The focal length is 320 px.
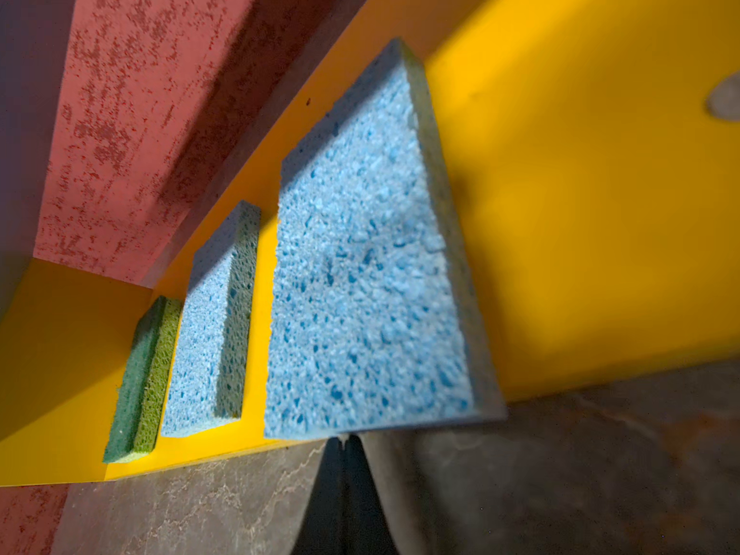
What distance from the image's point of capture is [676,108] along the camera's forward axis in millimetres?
67

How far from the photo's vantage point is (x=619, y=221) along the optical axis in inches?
2.70

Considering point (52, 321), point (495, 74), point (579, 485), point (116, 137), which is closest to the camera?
point (579, 485)

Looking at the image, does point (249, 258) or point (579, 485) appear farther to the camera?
point (249, 258)

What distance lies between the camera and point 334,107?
0.14 metres

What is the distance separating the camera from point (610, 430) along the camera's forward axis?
7.1cm

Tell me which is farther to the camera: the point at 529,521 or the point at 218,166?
the point at 218,166

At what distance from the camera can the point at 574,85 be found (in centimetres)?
8.1

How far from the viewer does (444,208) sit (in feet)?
0.29

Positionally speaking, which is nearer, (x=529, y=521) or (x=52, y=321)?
(x=529, y=521)

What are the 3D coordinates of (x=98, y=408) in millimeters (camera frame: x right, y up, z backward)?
(-283, -127, -311)

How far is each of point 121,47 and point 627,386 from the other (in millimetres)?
412

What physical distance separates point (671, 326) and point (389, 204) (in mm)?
64

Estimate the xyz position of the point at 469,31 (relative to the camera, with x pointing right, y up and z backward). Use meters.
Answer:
(0.033, 0.078, -0.111)

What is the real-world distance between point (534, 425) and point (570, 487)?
0.01 metres

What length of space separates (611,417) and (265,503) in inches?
5.22

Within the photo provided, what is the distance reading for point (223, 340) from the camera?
153 millimetres

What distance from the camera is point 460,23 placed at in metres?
0.11

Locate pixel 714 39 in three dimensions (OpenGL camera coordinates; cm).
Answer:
(6.3, 4.1, -6.5)

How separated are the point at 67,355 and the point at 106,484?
14.2cm

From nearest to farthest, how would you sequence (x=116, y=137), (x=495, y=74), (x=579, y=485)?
(x=579, y=485)
(x=495, y=74)
(x=116, y=137)

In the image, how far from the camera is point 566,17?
0.286 ft

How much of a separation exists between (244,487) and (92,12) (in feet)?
1.20
